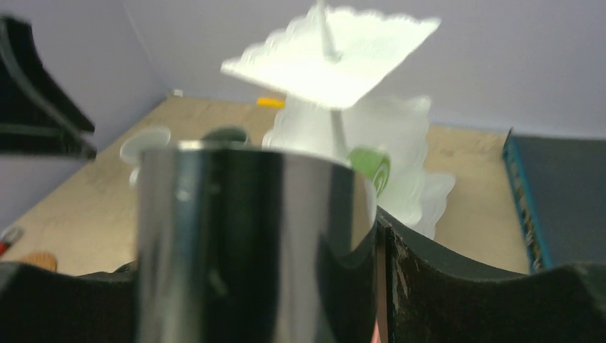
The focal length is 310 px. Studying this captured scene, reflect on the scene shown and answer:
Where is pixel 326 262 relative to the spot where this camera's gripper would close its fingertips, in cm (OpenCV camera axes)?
(0.6, 0.7, -7.1)

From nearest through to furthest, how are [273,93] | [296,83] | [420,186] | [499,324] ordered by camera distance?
[499,324], [296,83], [420,186], [273,93]

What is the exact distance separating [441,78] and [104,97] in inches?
29.07

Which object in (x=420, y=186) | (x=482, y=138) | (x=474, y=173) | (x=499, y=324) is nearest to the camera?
(x=499, y=324)

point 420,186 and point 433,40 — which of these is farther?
point 433,40

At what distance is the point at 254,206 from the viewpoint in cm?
7.0

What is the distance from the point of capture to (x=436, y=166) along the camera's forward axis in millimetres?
512

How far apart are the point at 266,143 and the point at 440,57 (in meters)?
0.36

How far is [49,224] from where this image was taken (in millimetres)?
544

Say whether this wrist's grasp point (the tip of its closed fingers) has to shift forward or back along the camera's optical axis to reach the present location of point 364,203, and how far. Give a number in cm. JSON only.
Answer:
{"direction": "back", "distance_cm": 5.1}

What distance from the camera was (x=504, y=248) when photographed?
1.297 ft

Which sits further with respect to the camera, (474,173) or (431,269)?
(474,173)

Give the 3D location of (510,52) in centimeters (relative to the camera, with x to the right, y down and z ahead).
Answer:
(32.0, -19.7, 48.7)

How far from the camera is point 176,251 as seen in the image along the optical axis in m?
0.07

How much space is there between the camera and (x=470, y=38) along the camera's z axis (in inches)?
19.55

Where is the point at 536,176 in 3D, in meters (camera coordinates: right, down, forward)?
(0.307, 0.000, 0.414)

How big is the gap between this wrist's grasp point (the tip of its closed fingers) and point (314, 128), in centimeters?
26.8

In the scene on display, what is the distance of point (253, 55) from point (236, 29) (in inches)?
16.52

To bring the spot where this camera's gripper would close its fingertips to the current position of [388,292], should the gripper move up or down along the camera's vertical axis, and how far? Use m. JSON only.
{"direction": "down", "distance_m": 0.023}

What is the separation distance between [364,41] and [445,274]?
0.27 m

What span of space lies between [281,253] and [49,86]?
0.37 metres

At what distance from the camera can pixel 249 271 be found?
2.64 inches

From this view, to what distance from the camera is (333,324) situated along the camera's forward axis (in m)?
0.08

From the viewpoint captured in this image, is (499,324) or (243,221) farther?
(243,221)

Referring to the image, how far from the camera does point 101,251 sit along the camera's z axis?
485mm

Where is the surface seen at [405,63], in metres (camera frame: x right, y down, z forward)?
(0.176, -0.206, 0.564)

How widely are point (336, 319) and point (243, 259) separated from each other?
31 mm
